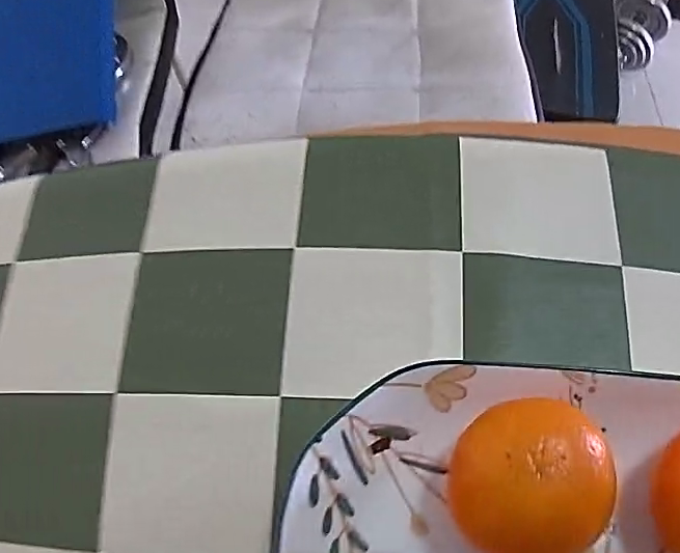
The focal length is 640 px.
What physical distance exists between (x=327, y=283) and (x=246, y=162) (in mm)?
89

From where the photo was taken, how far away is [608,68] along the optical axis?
1195 millimetres

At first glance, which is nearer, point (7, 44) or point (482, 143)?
point (482, 143)

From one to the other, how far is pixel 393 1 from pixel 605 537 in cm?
80.0

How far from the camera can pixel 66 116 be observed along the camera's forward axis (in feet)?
2.430

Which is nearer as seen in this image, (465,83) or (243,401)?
(243,401)

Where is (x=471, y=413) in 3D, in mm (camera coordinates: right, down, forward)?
(54, 55, 253)

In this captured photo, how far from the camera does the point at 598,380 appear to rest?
244 mm

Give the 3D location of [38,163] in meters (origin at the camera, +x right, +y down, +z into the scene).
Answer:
(-0.382, -0.167, 0.755)

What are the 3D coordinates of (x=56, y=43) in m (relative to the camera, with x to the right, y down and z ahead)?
(-0.348, -0.315, 0.713)

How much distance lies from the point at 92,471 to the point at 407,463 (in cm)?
14.6

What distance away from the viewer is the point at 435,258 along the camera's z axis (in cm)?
30.5

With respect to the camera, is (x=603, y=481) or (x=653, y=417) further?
(x=653, y=417)

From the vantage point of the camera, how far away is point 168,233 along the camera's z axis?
0.325m

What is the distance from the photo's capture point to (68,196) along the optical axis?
0.346 meters

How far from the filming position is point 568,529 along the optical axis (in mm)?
196

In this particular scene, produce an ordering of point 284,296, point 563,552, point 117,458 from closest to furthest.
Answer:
point 563,552 → point 117,458 → point 284,296

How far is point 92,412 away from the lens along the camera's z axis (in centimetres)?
28.4

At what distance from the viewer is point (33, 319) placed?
31.2 cm

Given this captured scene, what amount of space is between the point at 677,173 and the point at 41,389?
1.173ft

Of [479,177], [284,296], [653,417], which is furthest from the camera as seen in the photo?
[479,177]

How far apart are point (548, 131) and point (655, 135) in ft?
0.218

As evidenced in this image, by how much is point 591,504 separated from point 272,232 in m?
0.198
